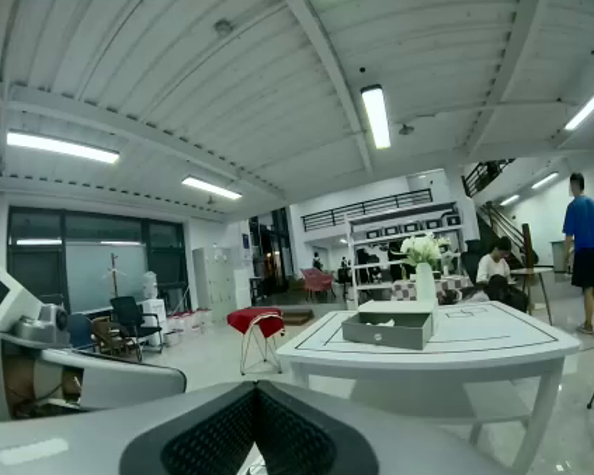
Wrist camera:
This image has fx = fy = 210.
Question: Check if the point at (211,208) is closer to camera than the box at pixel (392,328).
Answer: nope

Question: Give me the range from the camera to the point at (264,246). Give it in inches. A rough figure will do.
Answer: roughly 190 inches

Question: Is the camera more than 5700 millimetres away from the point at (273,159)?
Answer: nope

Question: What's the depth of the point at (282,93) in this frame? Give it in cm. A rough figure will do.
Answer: roughly 194 centimetres

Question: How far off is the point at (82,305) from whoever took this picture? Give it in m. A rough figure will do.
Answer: roughly 2.09 metres

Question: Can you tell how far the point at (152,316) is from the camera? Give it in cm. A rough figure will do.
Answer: roughly 256 centimetres

